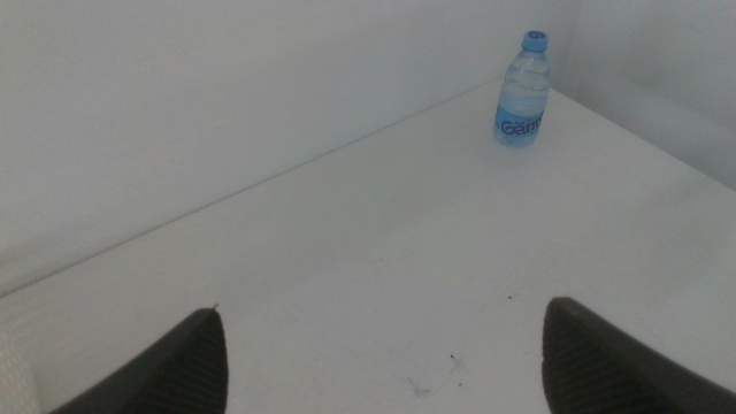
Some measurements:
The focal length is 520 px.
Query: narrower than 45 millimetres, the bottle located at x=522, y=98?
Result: No
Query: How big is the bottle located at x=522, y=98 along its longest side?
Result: I'd say 165 millimetres.
